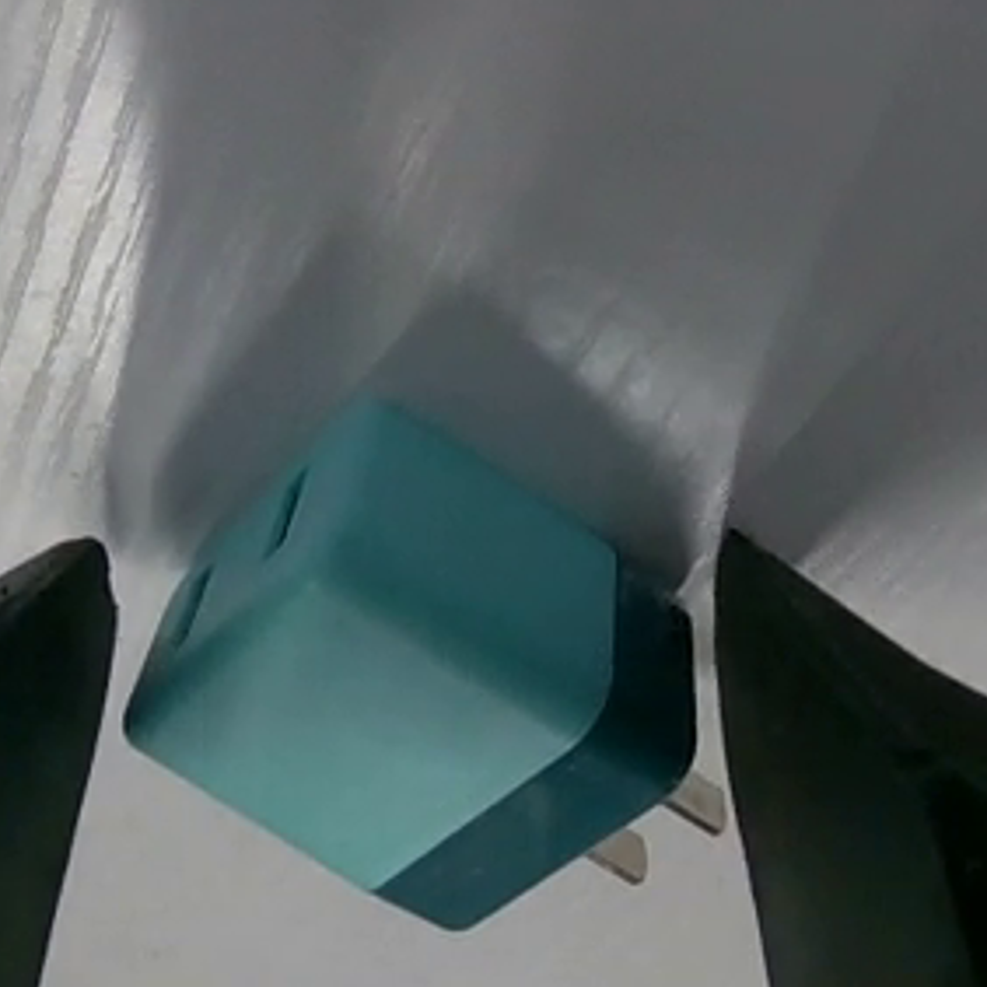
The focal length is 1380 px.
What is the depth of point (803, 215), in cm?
12.3
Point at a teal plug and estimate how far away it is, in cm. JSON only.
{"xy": [411, 712], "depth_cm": 12.8}
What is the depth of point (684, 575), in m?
0.15
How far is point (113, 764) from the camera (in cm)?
17.8
